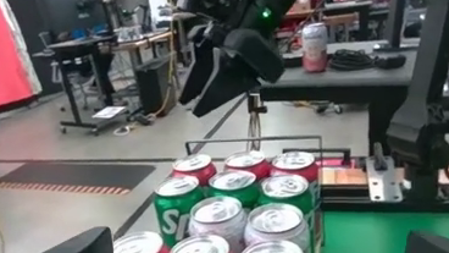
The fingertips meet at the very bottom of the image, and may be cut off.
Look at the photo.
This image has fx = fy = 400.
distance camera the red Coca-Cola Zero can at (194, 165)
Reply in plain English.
Roughly 54.2cm from the viewpoint.
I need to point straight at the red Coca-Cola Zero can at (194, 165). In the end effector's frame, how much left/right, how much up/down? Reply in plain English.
Shift 5.2cm to the left and 11.7cm down.
